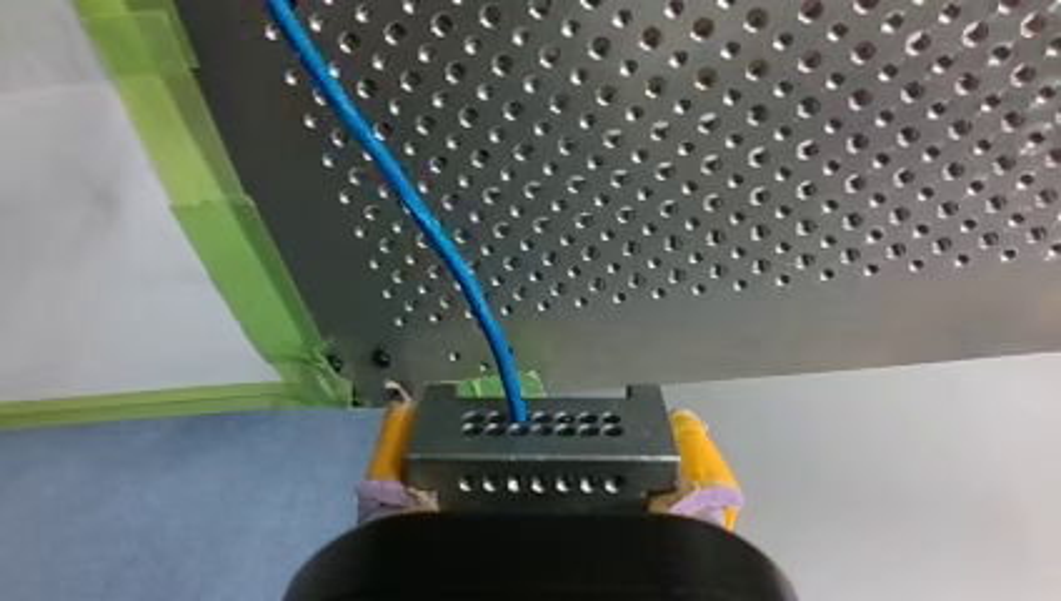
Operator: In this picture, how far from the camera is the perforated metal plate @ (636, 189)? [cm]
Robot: 34.4cm.
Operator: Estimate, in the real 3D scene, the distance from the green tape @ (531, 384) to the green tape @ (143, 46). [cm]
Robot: 25.3cm.
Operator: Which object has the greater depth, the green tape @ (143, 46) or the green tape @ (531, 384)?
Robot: The green tape @ (531, 384).
